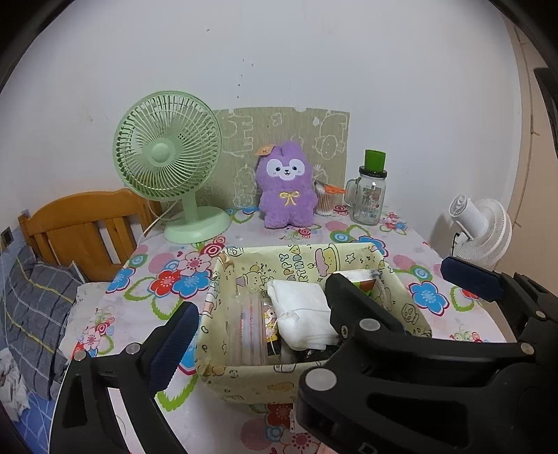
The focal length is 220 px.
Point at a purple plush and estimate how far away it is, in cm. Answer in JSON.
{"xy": [283, 174], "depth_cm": 48.0}
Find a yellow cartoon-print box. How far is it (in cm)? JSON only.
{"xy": [241, 267], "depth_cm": 25.9}
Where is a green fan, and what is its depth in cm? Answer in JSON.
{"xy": [167, 139], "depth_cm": 29.5}
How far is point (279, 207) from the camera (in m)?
0.478
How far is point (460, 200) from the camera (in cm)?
53.4
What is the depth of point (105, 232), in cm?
58.1
